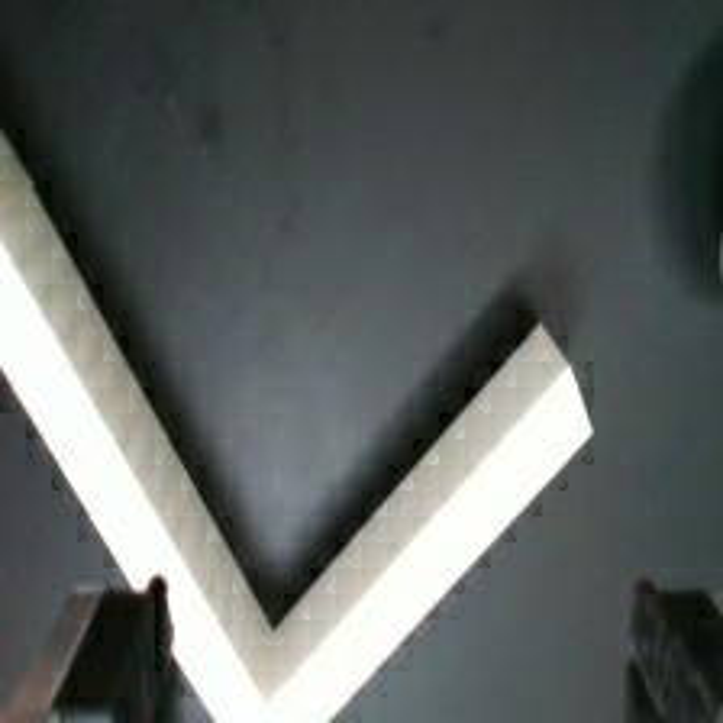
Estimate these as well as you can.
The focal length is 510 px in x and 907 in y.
- Camera distance of point [521, 547] in inches?
= 10
- Depth-wise, how much farther is point [660, 398] than point [66, 382] in inches?
= 2
- In terms of distance to the camera, which is greater: point [4, 689] or point [453, 175]?
= point [4, 689]
- What depth does the camera see point [359, 101] at in inches?
= 8
- Camera distance of point [201, 656] in inches?
= 8
- Distance of point [201, 656] relative to point [660, 398] in inches?
= 9
